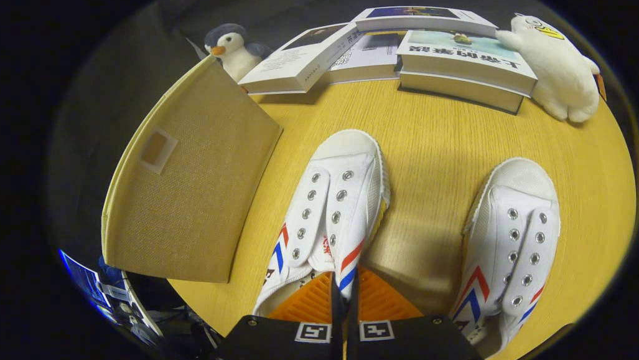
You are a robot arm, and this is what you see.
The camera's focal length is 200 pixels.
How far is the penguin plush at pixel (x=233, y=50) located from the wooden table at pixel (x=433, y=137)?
42.5 cm
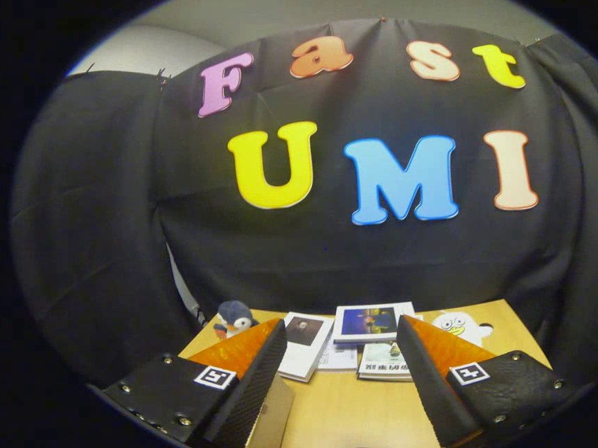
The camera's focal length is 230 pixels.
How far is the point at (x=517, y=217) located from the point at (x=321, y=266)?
73.4 cm
